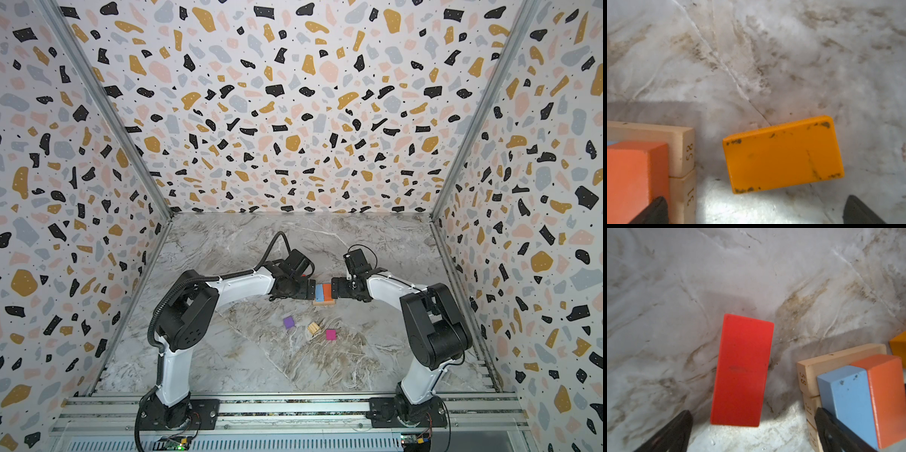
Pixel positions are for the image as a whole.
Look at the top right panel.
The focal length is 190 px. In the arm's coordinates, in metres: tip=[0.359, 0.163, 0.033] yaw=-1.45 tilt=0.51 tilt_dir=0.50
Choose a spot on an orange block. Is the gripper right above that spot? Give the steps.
Orange block: pixel (782, 154)
Spot straight below the gripper: (760, 190)
Offset right in the image ≈ 0.014 m
Offset up in the image ≈ 0.024 m
Image right, in the arm's axes = (cos(yaw), sin(yaw)) = (cos(-1.45), sin(-1.45)) = (0.121, -0.993)
Image up, in the arm's axes = (-sin(yaw), cos(yaw)) = (0.993, 0.121)
Move = offset right × image right + offset up × image up = 0.014 × (0.121, -0.993) + 0.024 × (0.993, 0.121) = (0.026, -0.011) m
New position = tip + move = (0.359, 0.163) + (0.026, -0.011) = (0.385, 0.152) m
Length of the move = √(0.026² + (-0.011)²) = 0.028 m
Lined up (within 0.02 m)? 0.028 ≥ 0.02, so no
